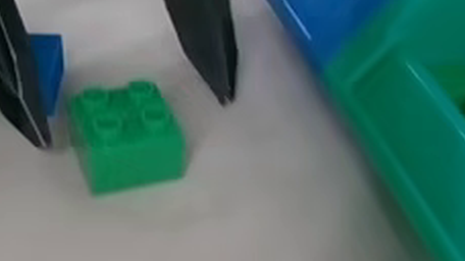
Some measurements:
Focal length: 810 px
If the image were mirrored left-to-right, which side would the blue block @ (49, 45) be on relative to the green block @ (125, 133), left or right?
Right.
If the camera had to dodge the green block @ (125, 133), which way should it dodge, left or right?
Right.
